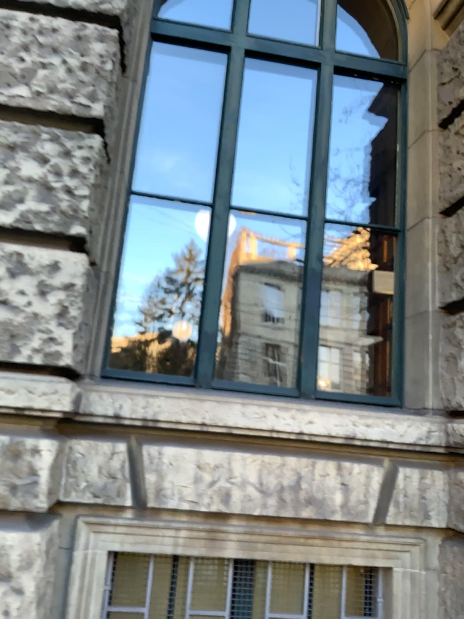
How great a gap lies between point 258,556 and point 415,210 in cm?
189

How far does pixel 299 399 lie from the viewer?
7.85 feet

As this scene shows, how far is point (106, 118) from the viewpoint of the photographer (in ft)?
7.48

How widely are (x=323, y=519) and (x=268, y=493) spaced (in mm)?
271

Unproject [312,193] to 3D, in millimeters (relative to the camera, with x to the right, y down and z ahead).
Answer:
(448, -608, 2883)

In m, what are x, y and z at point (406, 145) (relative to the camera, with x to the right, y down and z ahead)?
(0.98, -0.88, 2.90)

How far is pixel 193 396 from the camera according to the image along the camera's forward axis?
2.29 meters

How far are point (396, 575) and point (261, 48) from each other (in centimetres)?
291

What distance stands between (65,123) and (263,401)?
4.78 ft

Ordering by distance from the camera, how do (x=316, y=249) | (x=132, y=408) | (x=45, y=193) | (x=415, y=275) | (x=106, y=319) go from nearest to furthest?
(x=45, y=193) → (x=132, y=408) → (x=106, y=319) → (x=415, y=275) → (x=316, y=249)

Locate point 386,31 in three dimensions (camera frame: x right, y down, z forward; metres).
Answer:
(1.07, -1.86, 3.56)

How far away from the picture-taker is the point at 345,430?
230 cm

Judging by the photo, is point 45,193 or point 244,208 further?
point 244,208

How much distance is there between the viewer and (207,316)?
2.67 meters

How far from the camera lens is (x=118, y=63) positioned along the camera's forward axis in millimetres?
2383

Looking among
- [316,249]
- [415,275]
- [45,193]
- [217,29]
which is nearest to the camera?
[45,193]

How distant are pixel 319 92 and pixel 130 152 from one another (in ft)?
3.90

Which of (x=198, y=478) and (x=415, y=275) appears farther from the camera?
(x=415, y=275)

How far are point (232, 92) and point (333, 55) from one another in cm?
68

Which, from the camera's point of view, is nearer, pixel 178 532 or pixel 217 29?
pixel 178 532

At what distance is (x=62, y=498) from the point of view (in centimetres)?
211

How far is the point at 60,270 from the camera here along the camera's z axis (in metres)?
1.99

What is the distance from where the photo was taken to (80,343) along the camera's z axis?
2.25 m
